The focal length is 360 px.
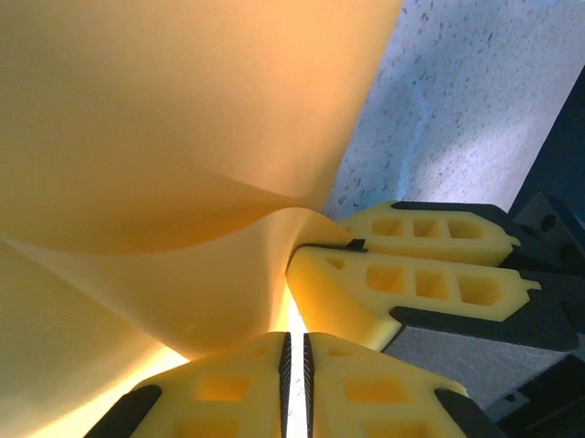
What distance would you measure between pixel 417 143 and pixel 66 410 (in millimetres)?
148

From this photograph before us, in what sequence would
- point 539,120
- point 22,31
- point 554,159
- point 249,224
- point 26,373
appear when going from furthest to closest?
point 554,159 → point 539,120 → point 249,224 → point 26,373 → point 22,31

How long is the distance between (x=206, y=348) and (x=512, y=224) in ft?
0.336

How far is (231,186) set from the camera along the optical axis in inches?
3.19

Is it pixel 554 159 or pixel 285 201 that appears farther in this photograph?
pixel 554 159

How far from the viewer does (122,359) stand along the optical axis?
0.264 ft

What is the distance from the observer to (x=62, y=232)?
5.8 cm

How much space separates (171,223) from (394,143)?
94mm

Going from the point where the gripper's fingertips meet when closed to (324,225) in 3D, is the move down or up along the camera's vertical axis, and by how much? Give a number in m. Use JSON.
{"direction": "up", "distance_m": 0.032}

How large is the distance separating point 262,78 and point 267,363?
0.192 ft

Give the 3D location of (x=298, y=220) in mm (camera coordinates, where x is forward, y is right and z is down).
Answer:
(102, 2, 1)

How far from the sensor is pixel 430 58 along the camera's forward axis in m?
0.127

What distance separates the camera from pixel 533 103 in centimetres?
30.2

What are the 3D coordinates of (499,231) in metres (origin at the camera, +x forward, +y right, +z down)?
(0.109, 0.064, 0.004)

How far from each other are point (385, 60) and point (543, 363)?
0.292ft

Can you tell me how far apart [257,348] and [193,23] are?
0.065m

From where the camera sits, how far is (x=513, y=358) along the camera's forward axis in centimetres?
8.0

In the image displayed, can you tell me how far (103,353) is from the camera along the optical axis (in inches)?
2.99

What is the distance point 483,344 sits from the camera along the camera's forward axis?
0.079 metres

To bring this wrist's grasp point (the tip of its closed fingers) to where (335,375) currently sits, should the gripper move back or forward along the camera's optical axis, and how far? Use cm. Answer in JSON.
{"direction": "back", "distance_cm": 2.6}

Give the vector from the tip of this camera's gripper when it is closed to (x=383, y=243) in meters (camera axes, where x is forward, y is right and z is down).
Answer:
(0.015, 0.026, -0.027)

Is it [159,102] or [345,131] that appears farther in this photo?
[345,131]

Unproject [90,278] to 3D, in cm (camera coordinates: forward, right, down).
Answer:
(6.4, -3.7, 1.1)

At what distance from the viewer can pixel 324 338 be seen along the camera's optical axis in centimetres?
8.3

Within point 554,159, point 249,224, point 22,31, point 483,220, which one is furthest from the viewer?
point 554,159

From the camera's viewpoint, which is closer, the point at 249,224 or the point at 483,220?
the point at 249,224

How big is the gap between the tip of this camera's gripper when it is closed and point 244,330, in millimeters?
21
